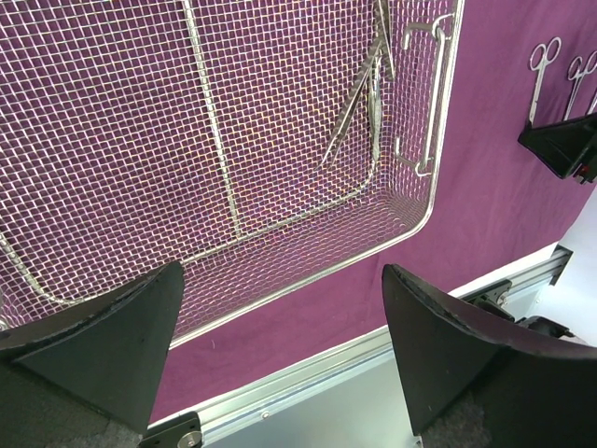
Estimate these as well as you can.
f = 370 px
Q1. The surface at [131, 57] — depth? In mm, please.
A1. about 224 millimetres

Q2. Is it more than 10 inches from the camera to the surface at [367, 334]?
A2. yes

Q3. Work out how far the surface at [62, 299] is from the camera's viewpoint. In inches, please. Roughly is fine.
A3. about 11 inches

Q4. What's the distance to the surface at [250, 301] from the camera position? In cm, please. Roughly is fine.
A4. about 29 centimetres

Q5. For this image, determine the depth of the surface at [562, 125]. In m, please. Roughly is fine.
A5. about 0.43 metres

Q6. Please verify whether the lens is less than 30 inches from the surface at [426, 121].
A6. yes

